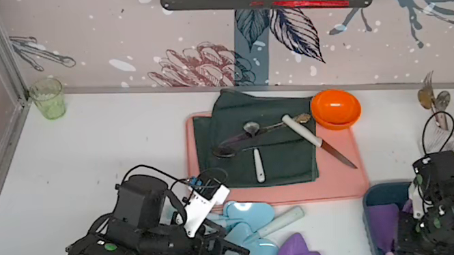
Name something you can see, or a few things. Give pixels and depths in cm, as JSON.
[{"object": "white handled small spoon", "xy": [259, 166], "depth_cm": 107.1}, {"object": "dark green cloth", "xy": [241, 123], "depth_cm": 115.6}, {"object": "small green glass", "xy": [47, 93], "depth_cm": 118.6}, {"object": "orange bowl", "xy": [330, 108], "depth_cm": 112.8}, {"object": "pink cutting board", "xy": [343, 173], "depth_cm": 106.7}, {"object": "white handled knife", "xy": [289, 122], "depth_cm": 114.0}]
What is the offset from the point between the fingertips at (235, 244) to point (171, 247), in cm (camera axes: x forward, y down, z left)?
-9.5, -1.8, 9.4
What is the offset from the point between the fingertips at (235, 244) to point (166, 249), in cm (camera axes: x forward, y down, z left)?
-9.9, -1.5, 10.0
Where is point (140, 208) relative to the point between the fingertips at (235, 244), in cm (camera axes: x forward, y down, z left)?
-15.7, -8.3, 12.7
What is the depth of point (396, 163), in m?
1.084
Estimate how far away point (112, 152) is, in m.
1.101
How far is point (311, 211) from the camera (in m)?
1.003
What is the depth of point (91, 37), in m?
1.165
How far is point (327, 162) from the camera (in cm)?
109.0
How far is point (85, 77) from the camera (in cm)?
124.4
